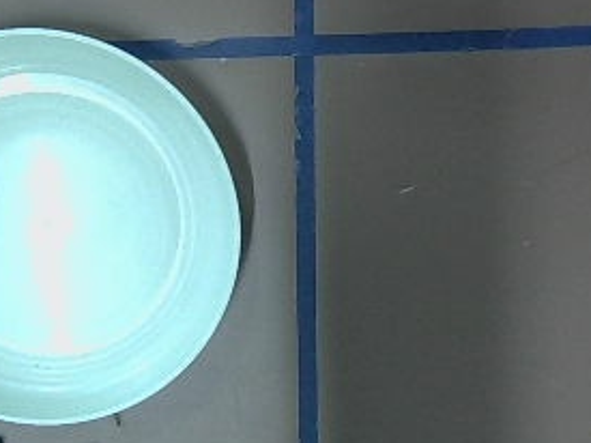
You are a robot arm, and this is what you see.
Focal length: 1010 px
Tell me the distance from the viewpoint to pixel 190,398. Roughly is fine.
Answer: Roughly 21 in
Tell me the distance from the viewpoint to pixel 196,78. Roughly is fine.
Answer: Roughly 19 in
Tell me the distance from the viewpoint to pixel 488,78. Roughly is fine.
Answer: Roughly 20 in
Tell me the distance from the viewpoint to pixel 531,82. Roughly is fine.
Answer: Roughly 20 in
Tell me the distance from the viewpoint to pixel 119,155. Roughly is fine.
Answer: Roughly 19 in
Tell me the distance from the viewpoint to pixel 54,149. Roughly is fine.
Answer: Roughly 19 in
